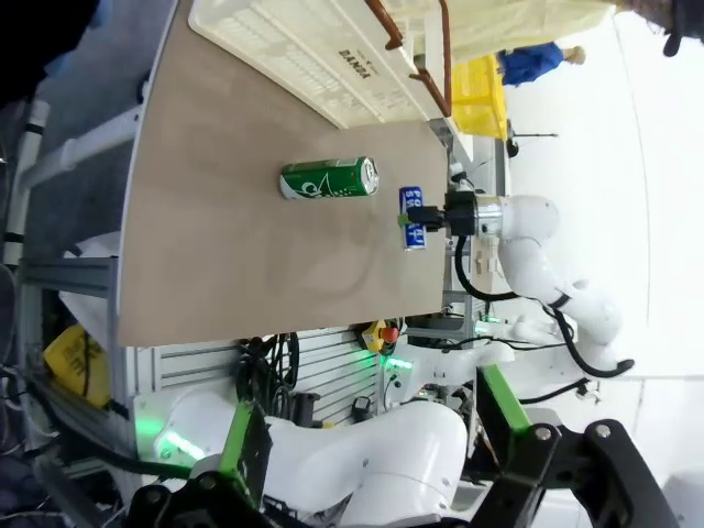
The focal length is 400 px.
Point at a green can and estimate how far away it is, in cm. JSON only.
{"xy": [329, 178], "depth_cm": 51.4}
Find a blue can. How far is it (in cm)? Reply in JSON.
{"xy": [414, 238], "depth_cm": 83.1}
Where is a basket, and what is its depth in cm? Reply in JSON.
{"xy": [318, 56], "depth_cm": 45.3}
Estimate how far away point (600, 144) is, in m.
4.009
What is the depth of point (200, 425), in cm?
50.0
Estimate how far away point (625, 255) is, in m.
3.916
